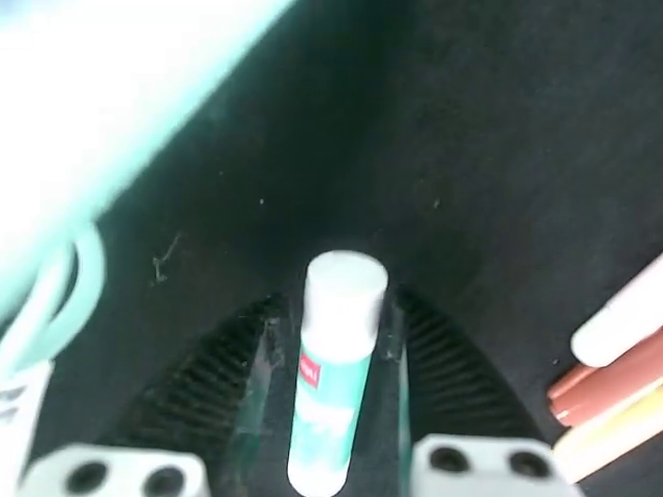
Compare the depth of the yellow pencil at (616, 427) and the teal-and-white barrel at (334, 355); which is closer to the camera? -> the teal-and-white barrel
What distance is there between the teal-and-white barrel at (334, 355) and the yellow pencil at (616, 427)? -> 9.8 cm
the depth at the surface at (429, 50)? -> 10.4 cm
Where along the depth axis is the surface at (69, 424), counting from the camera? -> 17.4 cm
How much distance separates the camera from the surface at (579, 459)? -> 15.8 cm
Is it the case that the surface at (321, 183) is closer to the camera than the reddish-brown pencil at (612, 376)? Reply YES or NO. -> YES
